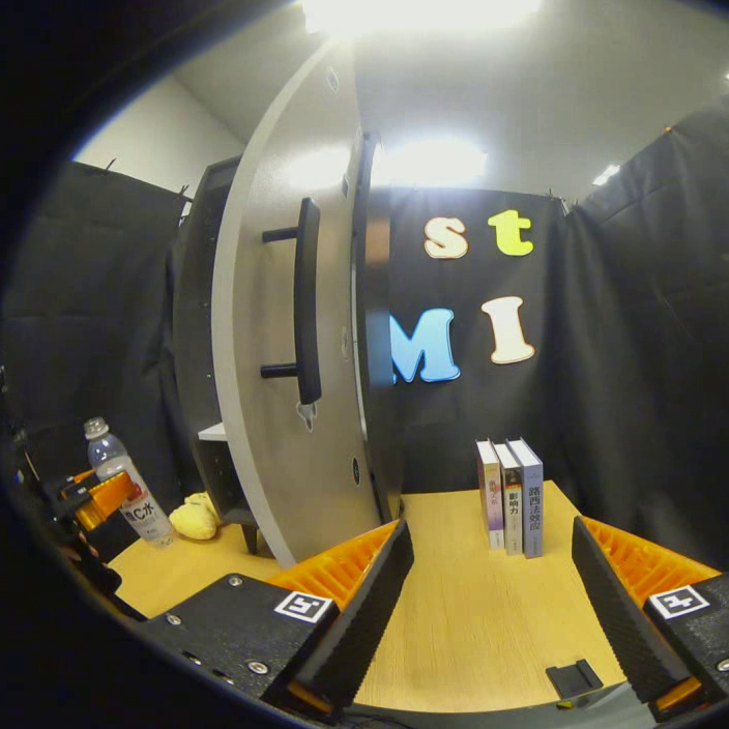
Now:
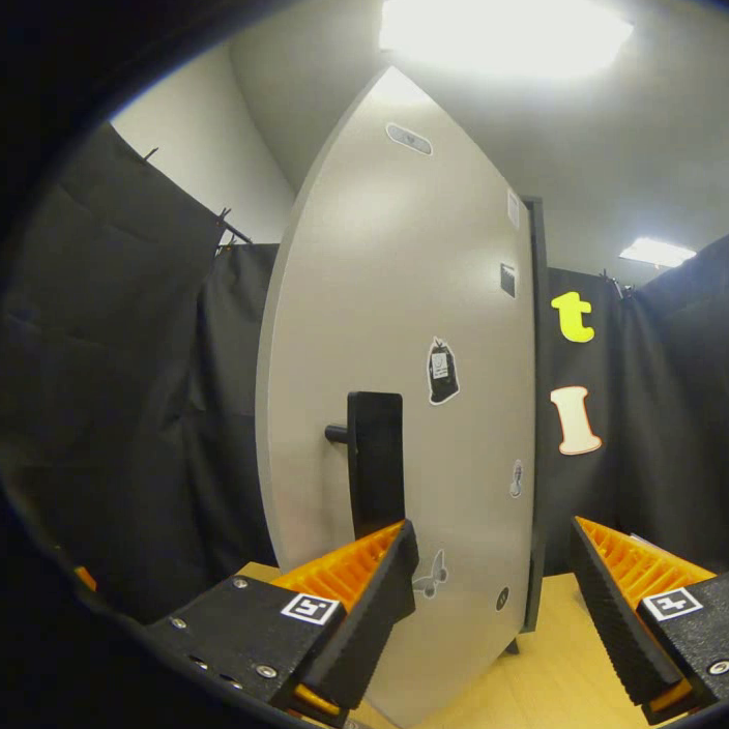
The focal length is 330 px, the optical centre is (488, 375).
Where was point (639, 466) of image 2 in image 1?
[575, 374]
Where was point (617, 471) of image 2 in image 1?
[553, 380]
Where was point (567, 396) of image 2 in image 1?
[501, 306]
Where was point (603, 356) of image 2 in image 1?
[542, 268]
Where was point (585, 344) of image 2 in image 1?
[523, 257]
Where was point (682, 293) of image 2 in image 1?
[613, 202]
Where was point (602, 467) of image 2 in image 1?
[536, 376]
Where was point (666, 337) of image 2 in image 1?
[603, 245]
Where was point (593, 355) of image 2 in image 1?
[531, 267]
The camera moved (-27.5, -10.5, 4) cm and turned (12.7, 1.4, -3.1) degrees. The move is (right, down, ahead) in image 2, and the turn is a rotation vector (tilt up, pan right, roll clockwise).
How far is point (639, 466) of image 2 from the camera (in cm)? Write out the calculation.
Same point in image 1: (575, 374)
Lens distortion: too large to triangulate
Depth: about 106.4 cm
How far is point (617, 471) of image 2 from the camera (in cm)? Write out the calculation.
Same point in image 1: (553, 380)
Lens distortion: too large to triangulate
Depth: about 112.6 cm
